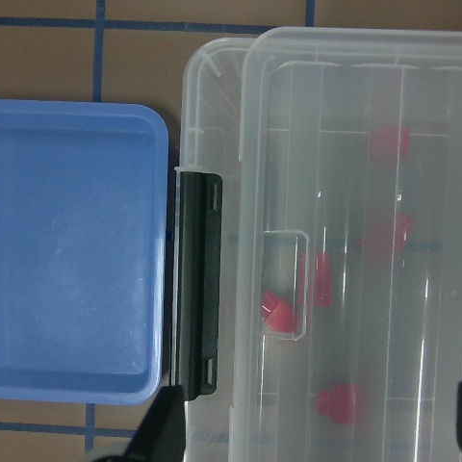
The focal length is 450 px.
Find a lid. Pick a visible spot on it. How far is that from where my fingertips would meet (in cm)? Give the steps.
Where the fingertips would meet: at (318, 392), depth ≈ 16.0 cm
Lid: at (70, 175), depth ≈ 51.2 cm
Forward = object depth − fingertip depth = 51.2 − 16.0 = 35.2 cm
Right of the fingertips ≈ -25.7 cm
Down from the fingertips ≈ -12.3 cm
Straight-line distance = √(forward² + right² + down²) = √(35.2² + (-25.7)² + (-12.3)²) = 45.3 cm
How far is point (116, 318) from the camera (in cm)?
52.0
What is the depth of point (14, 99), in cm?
51.0
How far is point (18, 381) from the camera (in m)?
0.51
